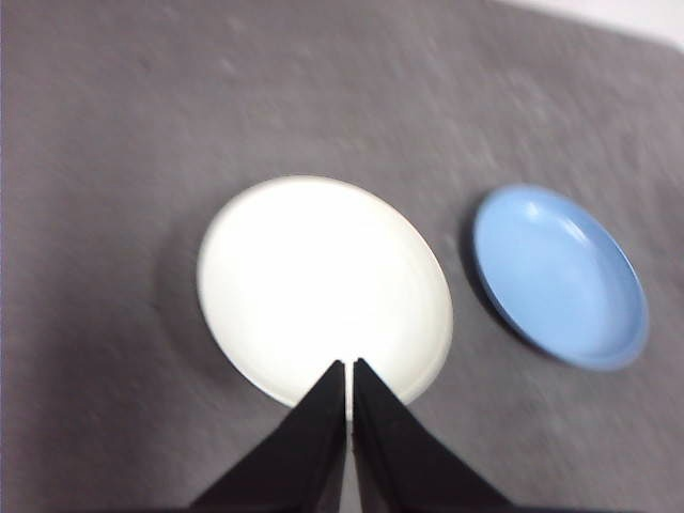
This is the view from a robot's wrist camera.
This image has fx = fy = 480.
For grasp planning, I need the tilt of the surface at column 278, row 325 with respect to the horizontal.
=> 2 degrees.
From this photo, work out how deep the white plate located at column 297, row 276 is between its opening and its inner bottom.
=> 0.02 meters.
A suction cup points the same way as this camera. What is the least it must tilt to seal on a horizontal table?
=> 37 degrees.
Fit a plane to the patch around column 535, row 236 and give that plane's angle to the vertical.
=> 89 degrees.
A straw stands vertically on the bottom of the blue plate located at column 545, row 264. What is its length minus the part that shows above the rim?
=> 0.02 meters.
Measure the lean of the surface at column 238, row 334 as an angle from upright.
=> 57 degrees.
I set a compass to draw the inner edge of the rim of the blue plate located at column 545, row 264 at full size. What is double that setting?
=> 0.19 meters.
